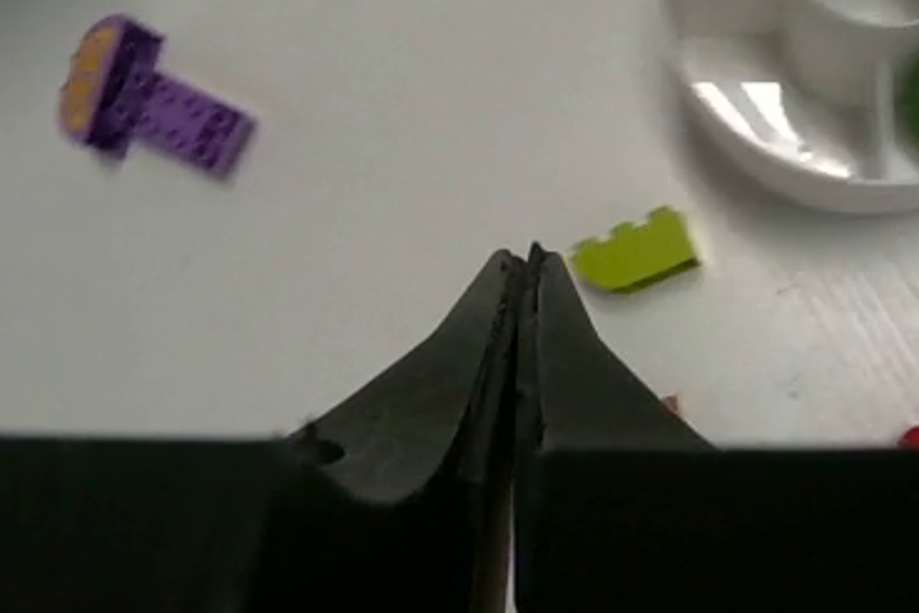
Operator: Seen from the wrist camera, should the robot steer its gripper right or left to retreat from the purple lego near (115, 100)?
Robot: right
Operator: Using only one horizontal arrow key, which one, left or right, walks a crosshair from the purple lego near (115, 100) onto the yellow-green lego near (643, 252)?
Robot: right
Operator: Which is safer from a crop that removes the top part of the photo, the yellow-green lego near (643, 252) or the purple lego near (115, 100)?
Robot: the yellow-green lego
